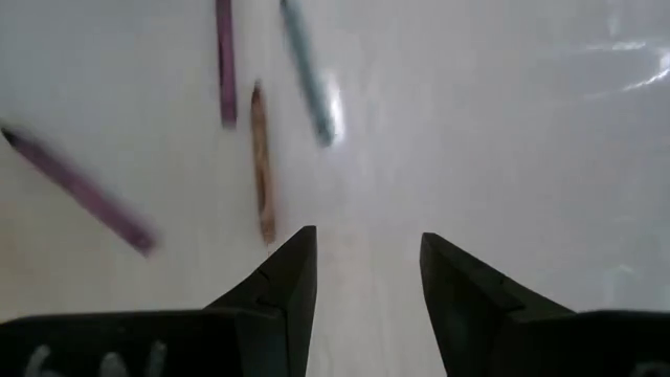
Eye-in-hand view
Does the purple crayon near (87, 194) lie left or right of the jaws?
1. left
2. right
1. left
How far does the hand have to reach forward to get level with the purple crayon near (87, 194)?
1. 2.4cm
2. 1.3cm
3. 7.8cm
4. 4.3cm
3. 7.8cm
